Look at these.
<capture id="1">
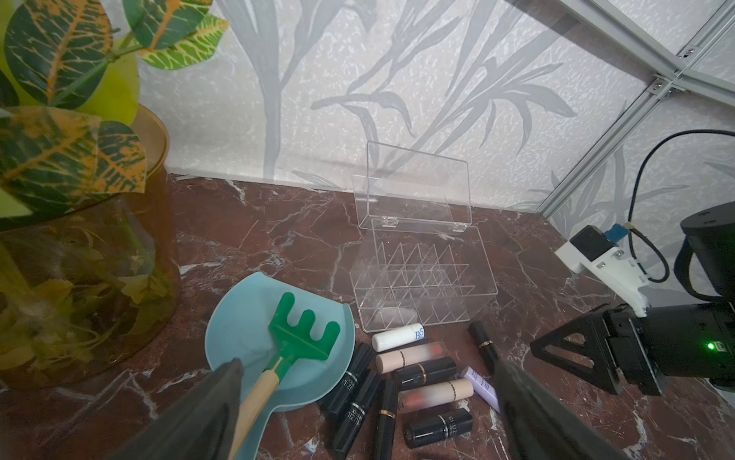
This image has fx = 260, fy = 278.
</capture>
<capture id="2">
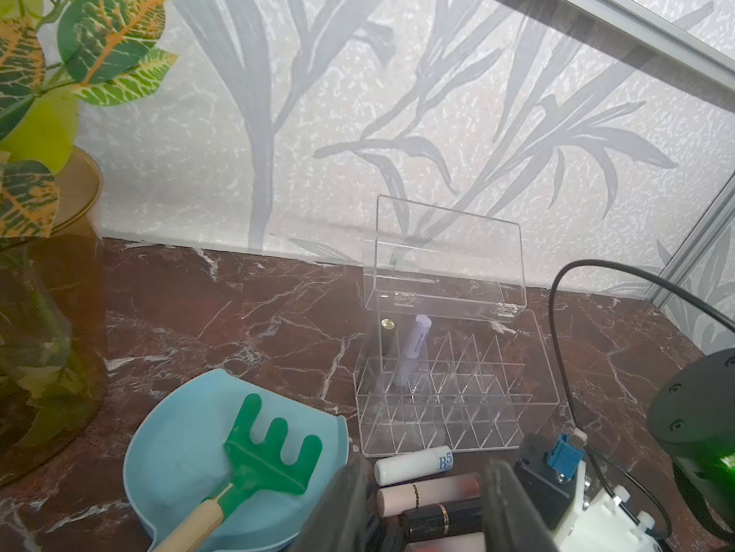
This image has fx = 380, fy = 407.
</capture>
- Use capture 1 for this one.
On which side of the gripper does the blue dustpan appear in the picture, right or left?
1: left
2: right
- 1
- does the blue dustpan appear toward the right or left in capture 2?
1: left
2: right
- 1
